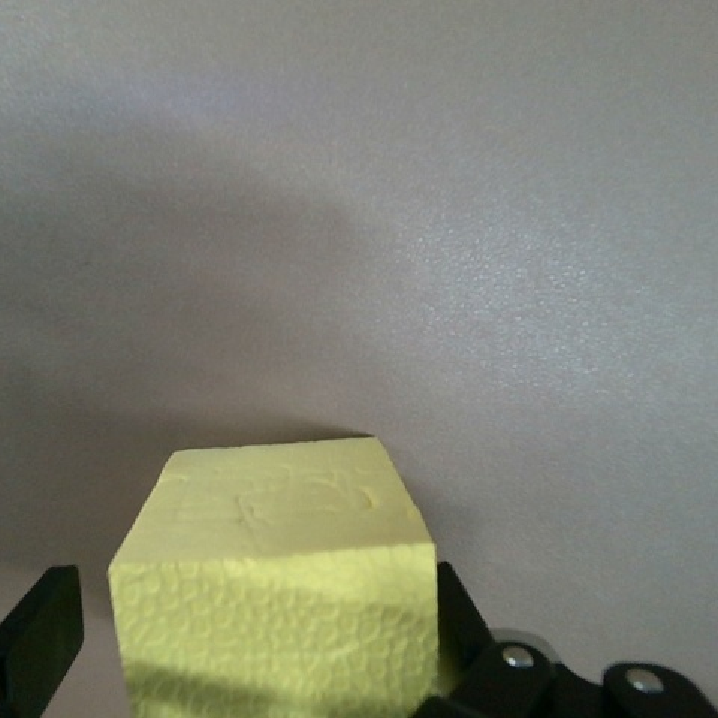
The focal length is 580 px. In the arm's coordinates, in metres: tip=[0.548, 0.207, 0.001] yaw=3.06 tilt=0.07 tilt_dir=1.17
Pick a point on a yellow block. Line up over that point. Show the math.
Yellow block: at (272, 575)
Going straight down, the gripper lands at: (253, 561)
Offset right in the image ≈ 0.009 m
Offset up in the image ≈ 0.033 m, ignoring height (the point only appears below the landing spot because of the viewpoint)
Image right, in the arm's axes = (cos(yaw), sin(yaw)) = (cos(3.06), sin(3.06)) = (-0.997, 0.082)
Image up, in the arm's axes = (-sin(yaw), cos(yaw)) = (-0.082, -0.997)
Move = offset right × image right + offset up × image up = 0.009 × (-0.997, 0.082) + 0.033 × (-0.082, -0.997) = (-0.012, -0.032) m
New position = tip + move = (0.548, 0.207) + (-0.012, -0.032) = (0.536, 0.175) m
Length of the move = √((-0.012)² + (-0.032)²) = 0.034 m
Lined up already (within 0.02 m)? 0.034 ≥ 0.02, so no
